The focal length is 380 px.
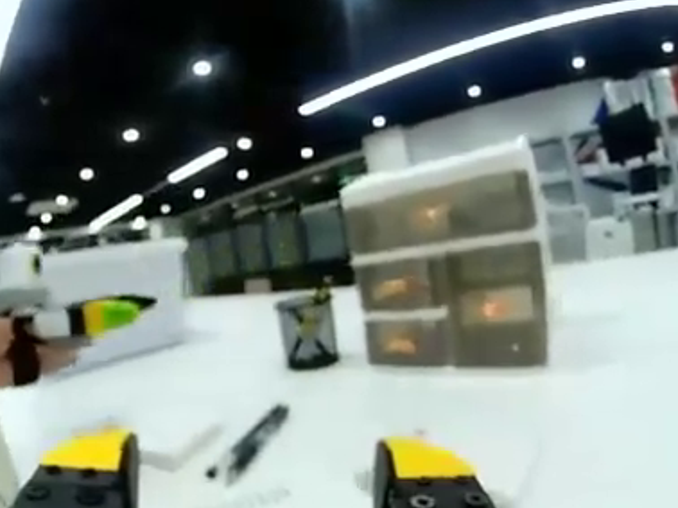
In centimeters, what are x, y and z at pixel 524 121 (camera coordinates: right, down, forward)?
(269.5, -182.7, 468.7)

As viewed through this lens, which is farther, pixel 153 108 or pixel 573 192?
pixel 573 192

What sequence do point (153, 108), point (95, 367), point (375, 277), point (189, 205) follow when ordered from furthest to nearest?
point (189, 205)
point (153, 108)
point (95, 367)
point (375, 277)

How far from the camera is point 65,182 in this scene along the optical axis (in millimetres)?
4325

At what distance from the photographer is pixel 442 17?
2.920m

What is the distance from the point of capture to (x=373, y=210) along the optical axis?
43.8 cm

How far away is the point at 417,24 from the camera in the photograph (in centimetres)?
302.6

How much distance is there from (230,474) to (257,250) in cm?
551.5

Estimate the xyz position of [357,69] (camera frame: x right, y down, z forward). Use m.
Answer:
(0.274, -1.967, 3.746)

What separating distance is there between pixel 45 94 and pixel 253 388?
3624 millimetres

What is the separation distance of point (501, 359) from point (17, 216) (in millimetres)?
6357

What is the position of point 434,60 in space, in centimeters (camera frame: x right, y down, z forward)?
(104.7, -192.2, 340.7)

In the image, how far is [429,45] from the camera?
11.244ft

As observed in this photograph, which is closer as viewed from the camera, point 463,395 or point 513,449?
point 513,449

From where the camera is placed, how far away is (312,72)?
12.019 feet

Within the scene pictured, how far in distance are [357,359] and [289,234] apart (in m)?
5.182

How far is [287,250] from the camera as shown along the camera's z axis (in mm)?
5626

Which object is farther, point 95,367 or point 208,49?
point 208,49

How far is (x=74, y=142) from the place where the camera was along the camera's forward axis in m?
3.542

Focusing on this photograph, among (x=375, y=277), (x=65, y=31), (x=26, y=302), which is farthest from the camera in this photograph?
(x=65, y=31)

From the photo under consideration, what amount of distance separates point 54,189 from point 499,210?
590.4 centimetres

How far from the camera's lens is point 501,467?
0.212 m

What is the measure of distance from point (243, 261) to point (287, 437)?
5.512 metres
